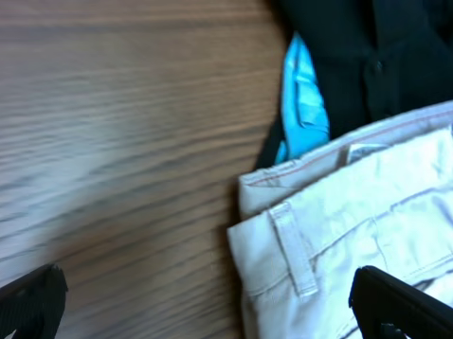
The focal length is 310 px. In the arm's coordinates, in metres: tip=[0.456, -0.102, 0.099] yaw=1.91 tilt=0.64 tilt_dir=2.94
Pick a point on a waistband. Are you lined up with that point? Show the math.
Waistband: pixel (447, 157)
Going straight down, the gripper lands at: (147, 242)
Gap right in the picture ≈ 0.182 m
Gap up in the picture ≈ 0.056 m
Picture right, in the arm's axes = (cos(yaw), sin(yaw)) = (cos(1.91), sin(1.91)) = (-0.333, 0.943)
Picture up, in the arm's axes = (-sin(yaw), cos(yaw)) = (-0.943, -0.333)
Move = gap right * picture right + gap up * picture up = 0.182 * (-0.333, 0.943) + 0.056 * (-0.943, -0.333) = (-0.113, 0.153) m
Target = tip + move = (0.456, -0.102) + (-0.113, 0.153) = (0.343, 0.051) m
Distance to move = sqrt((-0.113)^2 + 0.153^2) = 0.190 m
Lined up (within 0.02 m)? 0.190 >= 0.02, so no
